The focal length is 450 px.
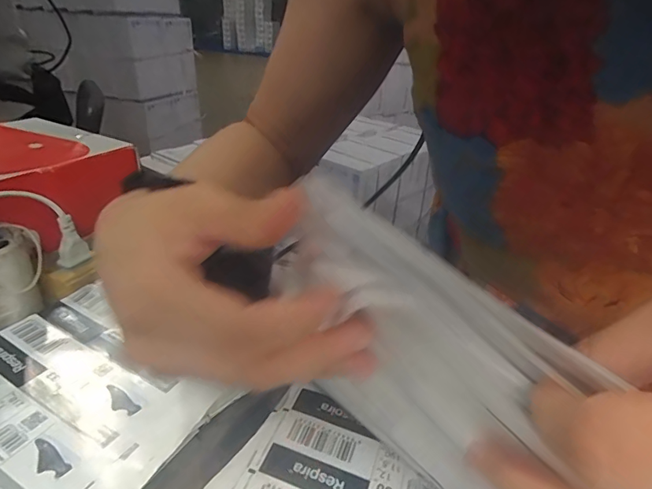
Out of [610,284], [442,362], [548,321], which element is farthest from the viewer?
[548,321]

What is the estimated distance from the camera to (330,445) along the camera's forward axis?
24.4 cm

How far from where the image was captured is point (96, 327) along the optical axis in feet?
1.02

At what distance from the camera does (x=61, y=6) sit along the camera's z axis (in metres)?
1.33

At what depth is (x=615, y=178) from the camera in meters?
0.17

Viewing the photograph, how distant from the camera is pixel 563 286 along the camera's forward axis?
0.21 metres

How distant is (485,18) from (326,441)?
22.1cm

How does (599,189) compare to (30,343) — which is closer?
(599,189)

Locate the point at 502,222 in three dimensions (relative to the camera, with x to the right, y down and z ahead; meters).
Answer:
(0.083, -0.010, 0.210)

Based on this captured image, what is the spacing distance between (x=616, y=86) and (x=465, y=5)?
70 mm

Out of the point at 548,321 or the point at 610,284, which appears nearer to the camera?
the point at 610,284

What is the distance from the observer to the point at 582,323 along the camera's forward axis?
21.3 cm

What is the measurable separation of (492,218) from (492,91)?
0.06m

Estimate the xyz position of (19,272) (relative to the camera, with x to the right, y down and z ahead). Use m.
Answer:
(-0.207, 0.019, 0.303)

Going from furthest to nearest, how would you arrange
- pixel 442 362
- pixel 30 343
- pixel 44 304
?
pixel 44 304 → pixel 30 343 → pixel 442 362

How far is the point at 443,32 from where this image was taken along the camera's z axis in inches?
7.99

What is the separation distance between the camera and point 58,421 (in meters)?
0.25

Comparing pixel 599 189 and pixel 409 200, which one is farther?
pixel 409 200

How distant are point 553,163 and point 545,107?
0.02m

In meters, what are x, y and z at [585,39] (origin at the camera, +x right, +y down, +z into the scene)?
(0.098, -0.077, 0.169)

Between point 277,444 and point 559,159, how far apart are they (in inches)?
7.64

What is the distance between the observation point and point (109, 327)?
0.31 meters

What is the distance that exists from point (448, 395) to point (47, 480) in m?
0.20
